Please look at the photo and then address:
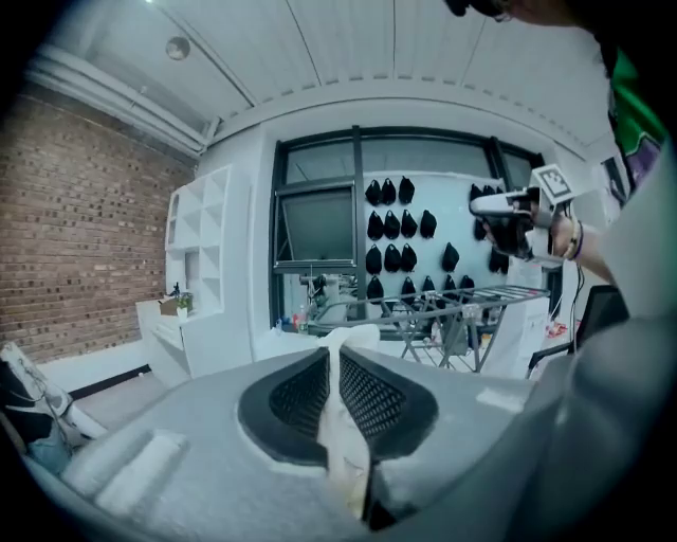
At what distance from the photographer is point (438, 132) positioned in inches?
50.70

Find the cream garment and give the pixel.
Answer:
(341,403)

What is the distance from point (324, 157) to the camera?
5.463 feet

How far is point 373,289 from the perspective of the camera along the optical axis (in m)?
1.426

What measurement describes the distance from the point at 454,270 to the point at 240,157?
2.510 m

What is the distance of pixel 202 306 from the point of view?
106.8cm

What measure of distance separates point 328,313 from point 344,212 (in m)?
1.098

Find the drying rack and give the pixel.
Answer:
(465, 302)

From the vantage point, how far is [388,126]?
4.495ft

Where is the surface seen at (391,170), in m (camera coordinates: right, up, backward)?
(0.601, 1.003, -1.451)

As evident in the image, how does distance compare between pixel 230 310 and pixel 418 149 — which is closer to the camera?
pixel 230 310

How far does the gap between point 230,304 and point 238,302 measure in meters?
0.095

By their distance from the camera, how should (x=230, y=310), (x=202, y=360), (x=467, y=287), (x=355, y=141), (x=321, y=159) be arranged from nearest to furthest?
(x=202, y=360) → (x=230, y=310) → (x=467, y=287) → (x=355, y=141) → (x=321, y=159)

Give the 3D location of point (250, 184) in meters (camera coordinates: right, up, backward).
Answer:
(-0.760, 0.758, -1.265)

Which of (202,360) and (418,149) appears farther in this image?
(418,149)

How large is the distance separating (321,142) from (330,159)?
0.860ft

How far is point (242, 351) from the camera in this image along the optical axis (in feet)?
3.823

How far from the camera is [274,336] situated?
150.0 cm

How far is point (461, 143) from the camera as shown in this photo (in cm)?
131.1
